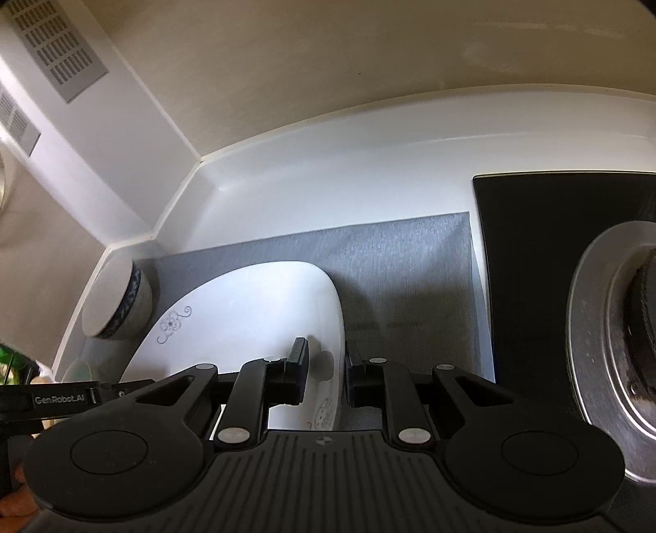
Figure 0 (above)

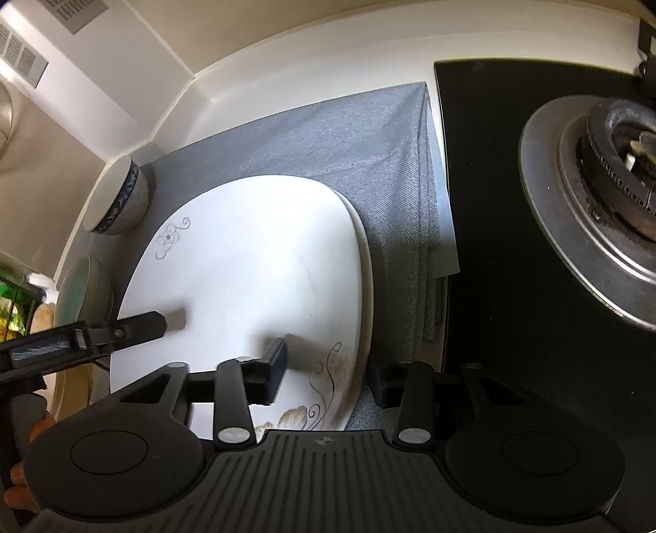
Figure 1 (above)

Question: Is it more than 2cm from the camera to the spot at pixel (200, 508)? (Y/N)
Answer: Y.

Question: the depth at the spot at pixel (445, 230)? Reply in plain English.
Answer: It's about 18.4cm away.

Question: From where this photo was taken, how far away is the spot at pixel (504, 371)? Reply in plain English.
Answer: Looks like 14.3cm.

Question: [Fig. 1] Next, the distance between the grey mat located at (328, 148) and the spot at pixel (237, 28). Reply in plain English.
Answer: About 29.1cm apart.

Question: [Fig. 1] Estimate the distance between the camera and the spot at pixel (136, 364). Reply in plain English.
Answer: Approximately 18.5cm.

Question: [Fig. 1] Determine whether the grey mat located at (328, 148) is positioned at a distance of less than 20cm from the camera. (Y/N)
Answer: N.

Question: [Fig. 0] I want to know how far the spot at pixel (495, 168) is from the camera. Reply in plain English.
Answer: Approximately 27.3cm.

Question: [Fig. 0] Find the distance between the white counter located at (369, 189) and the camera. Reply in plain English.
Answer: 32.6cm or so.

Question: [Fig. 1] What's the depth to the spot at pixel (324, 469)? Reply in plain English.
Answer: Around 4.8cm.

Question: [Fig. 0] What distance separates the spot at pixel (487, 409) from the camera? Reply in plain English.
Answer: 6.1cm or so.

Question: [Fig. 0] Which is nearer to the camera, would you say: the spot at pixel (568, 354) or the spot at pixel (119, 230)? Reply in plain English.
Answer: The spot at pixel (568, 354) is nearer.

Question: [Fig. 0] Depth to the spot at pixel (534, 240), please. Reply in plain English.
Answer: The spot at pixel (534, 240) sits about 20.9cm away.

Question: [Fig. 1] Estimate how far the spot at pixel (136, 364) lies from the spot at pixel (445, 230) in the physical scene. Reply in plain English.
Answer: 23.2cm

